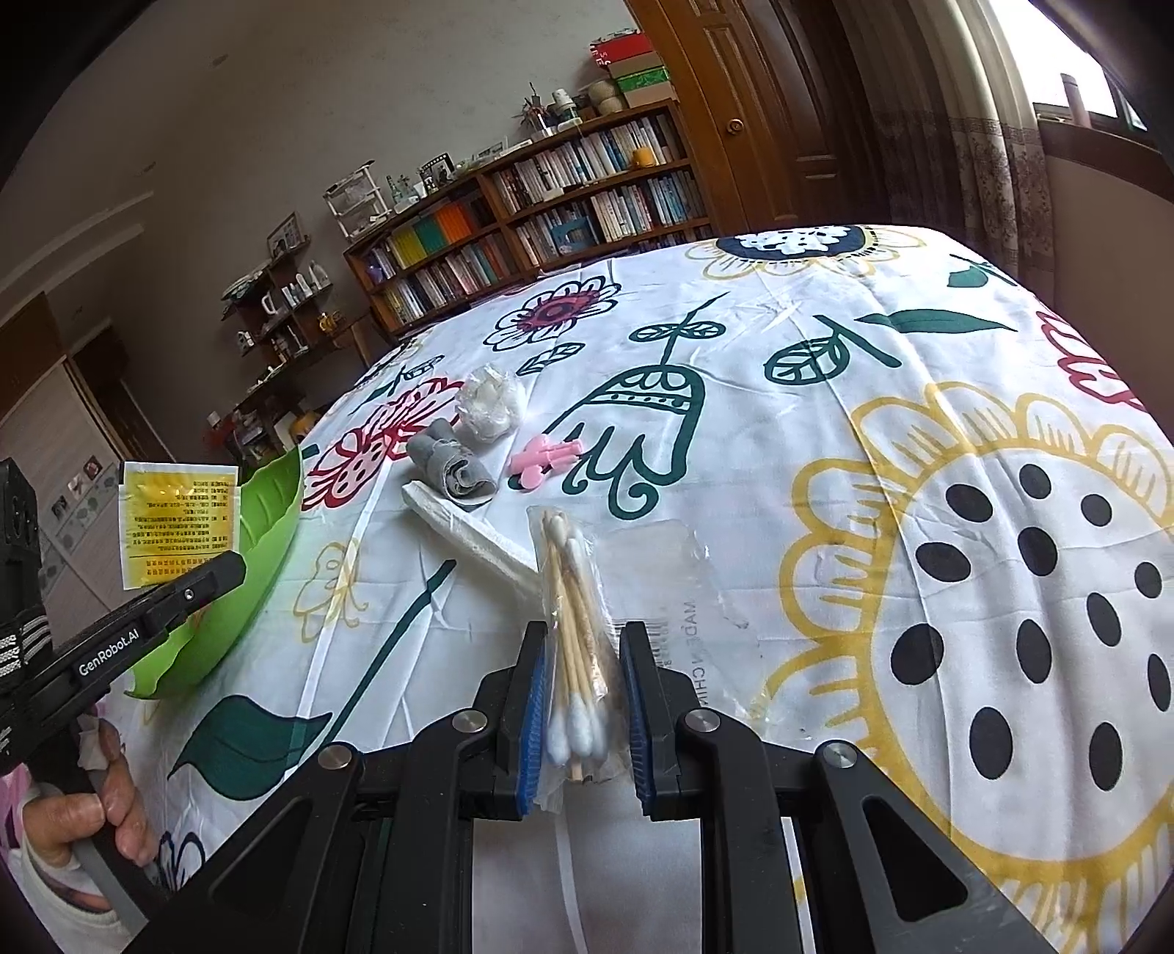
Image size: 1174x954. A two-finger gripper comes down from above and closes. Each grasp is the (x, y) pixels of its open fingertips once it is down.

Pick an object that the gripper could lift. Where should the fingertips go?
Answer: [[400, 535], [506, 453]]

